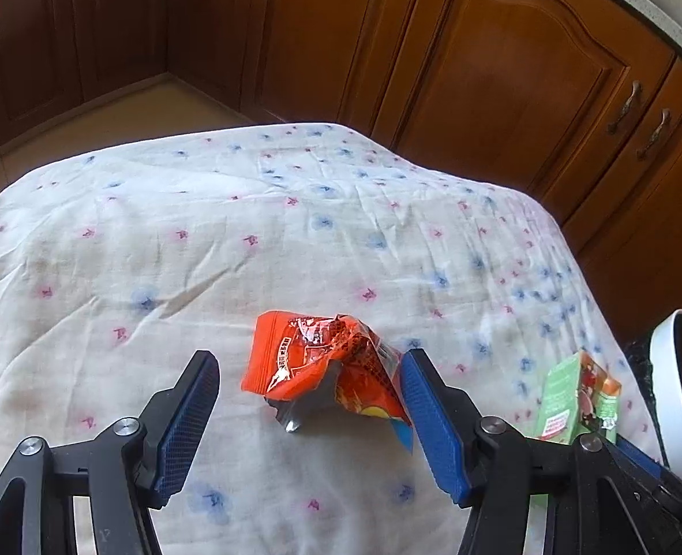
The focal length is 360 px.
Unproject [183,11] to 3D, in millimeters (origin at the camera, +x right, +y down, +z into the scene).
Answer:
(-488, -854, 848)

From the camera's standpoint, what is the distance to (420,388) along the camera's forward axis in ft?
0.329

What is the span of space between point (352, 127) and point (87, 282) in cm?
74.1

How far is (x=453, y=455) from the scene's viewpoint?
7.3cm

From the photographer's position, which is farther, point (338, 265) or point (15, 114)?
point (15, 114)

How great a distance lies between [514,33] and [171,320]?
2.113 ft

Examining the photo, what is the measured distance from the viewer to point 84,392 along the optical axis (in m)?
0.126

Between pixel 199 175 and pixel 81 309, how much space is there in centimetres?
13.7

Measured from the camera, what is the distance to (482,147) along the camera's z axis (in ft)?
2.068

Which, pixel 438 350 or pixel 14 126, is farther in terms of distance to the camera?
pixel 14 126

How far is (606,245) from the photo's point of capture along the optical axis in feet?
1.850

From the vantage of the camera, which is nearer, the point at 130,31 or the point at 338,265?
the point at 338,265

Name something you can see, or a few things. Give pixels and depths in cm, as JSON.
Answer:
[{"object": "cloth", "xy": [74, 245], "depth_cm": 16.2}, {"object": "wrapper", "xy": [325, 372], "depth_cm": 11.2}]

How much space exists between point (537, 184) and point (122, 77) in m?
1.276

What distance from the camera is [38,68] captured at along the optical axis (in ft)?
2.170

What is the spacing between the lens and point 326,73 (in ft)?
2.413

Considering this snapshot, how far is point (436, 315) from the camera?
19.9cm

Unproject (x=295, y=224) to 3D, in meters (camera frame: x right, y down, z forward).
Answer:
(-0.026, -0.031, 0.208)
